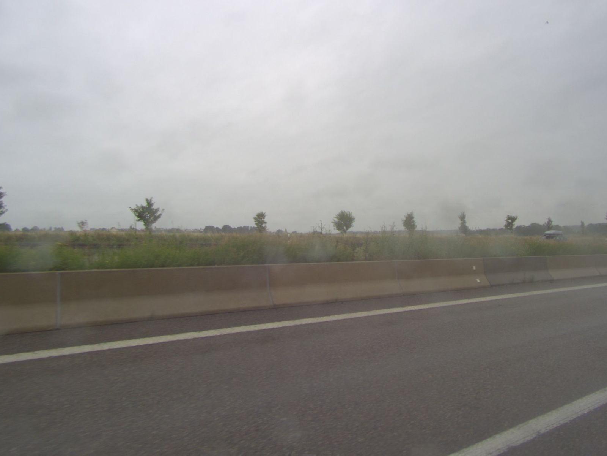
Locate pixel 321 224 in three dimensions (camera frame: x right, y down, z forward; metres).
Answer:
(0.45, -0.07, 9.56)

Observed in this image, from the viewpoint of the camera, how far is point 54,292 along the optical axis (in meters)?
5.44

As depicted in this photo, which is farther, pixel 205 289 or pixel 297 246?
pixel 297 246

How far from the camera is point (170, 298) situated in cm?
637

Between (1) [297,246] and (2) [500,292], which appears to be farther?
(2) [500,292]

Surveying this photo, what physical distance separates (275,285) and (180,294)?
187cm

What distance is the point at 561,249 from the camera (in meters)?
14.4

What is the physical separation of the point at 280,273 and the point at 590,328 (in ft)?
17.2

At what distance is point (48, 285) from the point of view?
546 cm

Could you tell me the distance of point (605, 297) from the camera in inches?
357

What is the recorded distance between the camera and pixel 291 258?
7.96 meters

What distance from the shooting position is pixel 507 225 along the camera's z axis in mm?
55823

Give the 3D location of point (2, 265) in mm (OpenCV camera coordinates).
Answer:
(-4489, 530, 5411)

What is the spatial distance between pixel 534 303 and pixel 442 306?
7.11 feet

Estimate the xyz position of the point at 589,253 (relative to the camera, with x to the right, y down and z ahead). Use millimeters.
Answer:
(11089, 944, 14863)

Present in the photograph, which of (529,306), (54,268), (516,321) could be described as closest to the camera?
(54,268)

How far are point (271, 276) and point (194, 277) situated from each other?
5.03 ft

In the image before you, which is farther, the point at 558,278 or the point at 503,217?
the point at 503,217

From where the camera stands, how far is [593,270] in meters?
14.7

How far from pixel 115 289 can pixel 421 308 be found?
5528 mm

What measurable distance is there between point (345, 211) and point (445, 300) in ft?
108

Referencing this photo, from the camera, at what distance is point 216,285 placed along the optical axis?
269 inches

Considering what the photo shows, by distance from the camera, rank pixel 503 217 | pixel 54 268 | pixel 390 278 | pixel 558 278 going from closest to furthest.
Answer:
pixel 54 268
pixel 390 278
pixel 558 278
pixel 503 217
